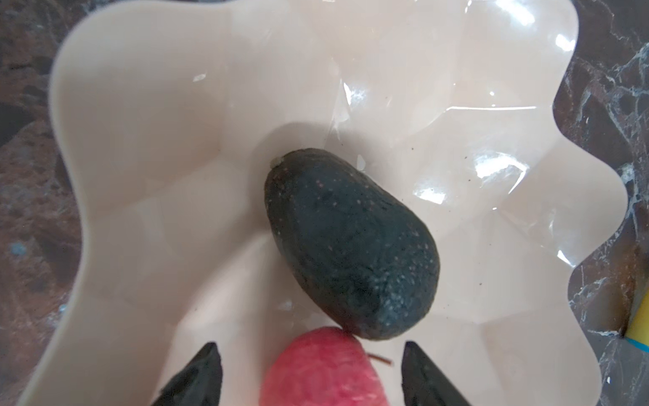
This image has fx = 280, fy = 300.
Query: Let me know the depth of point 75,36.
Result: About 5.7 centimeters.
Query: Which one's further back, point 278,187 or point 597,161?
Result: Point 597,161.
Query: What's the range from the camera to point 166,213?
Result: About 9.3 centimeters.
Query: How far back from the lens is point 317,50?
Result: About 11.2 centimeters.
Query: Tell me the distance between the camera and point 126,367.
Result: About 8.5 centimeters.
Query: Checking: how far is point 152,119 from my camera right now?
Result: About 7.7 centimeters.
